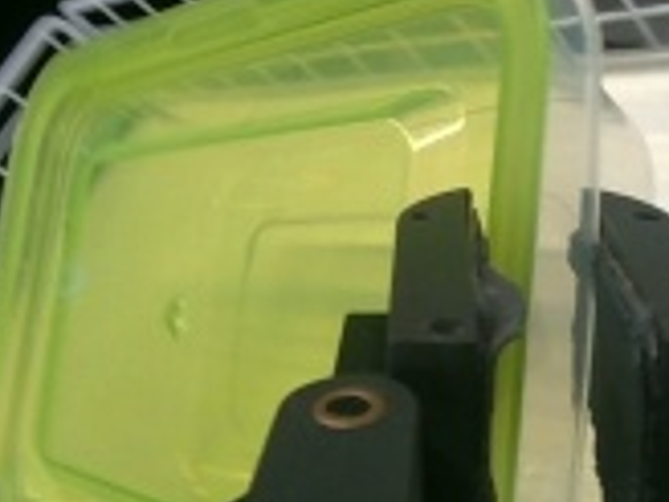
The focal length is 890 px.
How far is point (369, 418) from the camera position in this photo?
7.1 centimetres

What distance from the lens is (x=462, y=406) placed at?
0.077 m

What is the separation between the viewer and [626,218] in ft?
0.312

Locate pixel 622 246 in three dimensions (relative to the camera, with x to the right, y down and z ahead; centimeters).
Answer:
(3.0, 0.0, 8.8)

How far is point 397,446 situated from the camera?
2.65 inches

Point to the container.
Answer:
[242, 279]

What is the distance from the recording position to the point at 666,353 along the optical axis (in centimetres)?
7.1

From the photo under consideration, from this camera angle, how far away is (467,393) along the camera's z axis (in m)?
0.077

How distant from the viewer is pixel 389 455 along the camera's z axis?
0.218 feet

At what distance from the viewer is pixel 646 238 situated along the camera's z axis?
0.090m
